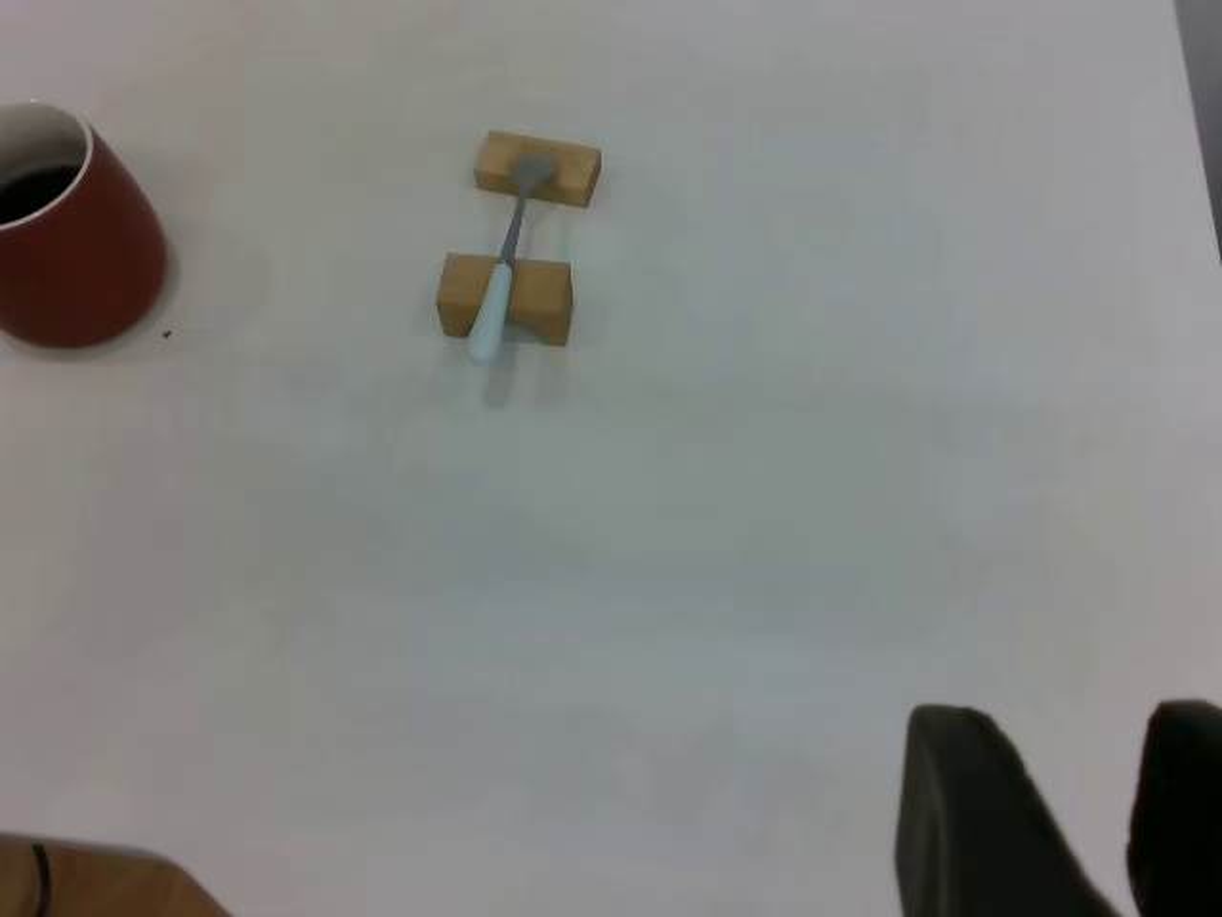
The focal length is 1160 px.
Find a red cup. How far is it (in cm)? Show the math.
Location: (83, 258)
Edges: (84, 121), (84, 346)
Apparent size = 346 − 121 = 225 px
True size ≈ 10.6 cm
Depth = focal length × true size / apparent size = 1160 × 10.6 / 225 = 54.6 cm
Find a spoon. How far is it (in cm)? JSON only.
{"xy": [531, 172], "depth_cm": 61.7}
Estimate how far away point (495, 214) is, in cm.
61.7
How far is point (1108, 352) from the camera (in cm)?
56.8
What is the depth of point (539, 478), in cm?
53.7
